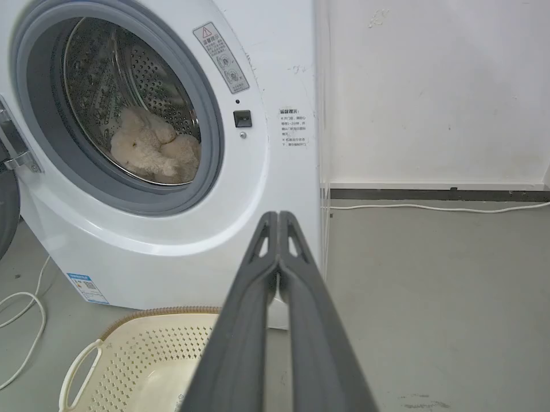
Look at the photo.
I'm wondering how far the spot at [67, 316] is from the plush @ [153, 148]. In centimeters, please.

~52.3 centimeters

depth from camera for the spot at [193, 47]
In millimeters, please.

~323 millimeters

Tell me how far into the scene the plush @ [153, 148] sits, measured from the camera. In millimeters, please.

~583 millimeters

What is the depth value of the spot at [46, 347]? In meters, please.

~0.651 meters

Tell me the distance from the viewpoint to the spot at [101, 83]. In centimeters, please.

~53.5 centimeters

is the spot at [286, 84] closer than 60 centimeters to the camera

yes

